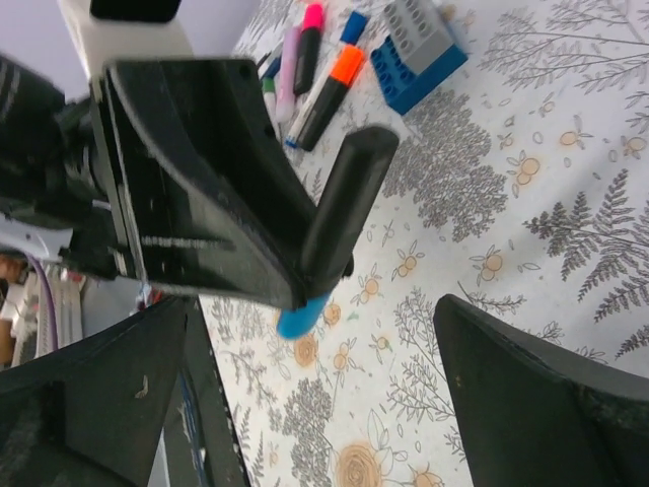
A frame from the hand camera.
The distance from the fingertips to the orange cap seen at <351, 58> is three hundred twenty-five millimetres.
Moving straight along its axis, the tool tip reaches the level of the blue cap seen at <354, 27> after three hundred fifty-one millimetres.
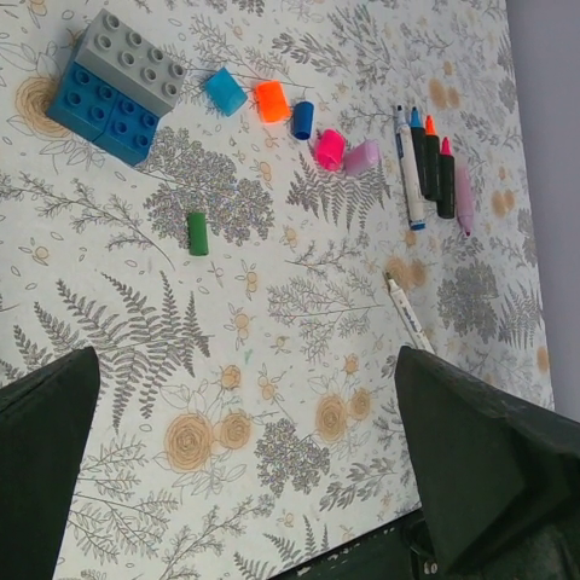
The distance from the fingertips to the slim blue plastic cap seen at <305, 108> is three hundred sixty-five millimetres.
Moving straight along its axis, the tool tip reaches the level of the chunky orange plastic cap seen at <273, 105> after three hundred twenty-two millimetres.
